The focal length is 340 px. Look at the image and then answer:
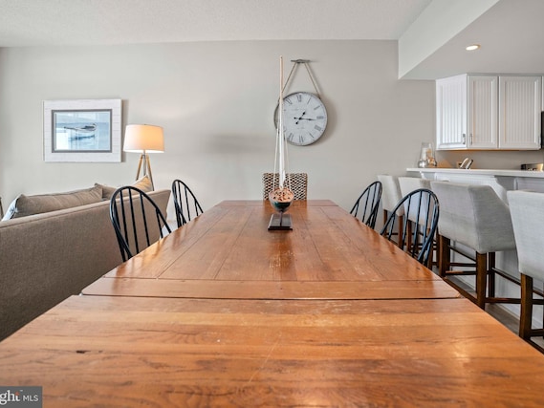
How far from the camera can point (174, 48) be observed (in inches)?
163

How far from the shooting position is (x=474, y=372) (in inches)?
16.7

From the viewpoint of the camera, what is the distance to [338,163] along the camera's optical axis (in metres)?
4.08

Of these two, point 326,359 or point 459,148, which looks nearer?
point 326,359

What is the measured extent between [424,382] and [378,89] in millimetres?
4093

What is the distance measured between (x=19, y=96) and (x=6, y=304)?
4.19m

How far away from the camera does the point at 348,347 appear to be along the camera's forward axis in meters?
0.50

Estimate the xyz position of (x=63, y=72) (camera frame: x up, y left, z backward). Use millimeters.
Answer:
(1653, 2607, -4285)

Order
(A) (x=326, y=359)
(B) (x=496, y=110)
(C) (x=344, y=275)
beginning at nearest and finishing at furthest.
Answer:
(A) (x=326, y=359)
(C) (x=344, y=275)
(B) (x=496, y=110)

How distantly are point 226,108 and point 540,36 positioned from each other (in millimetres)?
3158

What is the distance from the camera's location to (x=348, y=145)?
4.06 metres

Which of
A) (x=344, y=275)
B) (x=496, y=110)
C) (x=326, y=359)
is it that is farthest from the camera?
(x=496, y=110)

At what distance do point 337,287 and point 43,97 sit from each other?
493 centimetres

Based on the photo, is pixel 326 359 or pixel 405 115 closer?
pixel 326 359

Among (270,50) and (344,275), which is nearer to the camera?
(344,275)

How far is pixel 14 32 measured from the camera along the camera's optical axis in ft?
12.9

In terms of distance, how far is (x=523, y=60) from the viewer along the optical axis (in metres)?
3.34

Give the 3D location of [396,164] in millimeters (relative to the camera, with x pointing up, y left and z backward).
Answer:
(476, -1513, -4034)

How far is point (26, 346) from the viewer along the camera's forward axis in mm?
499

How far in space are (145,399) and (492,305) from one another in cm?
272

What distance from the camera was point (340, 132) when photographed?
160 inches

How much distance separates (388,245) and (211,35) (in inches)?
143

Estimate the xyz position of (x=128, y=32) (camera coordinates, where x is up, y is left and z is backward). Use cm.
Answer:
(194, 161, -383)
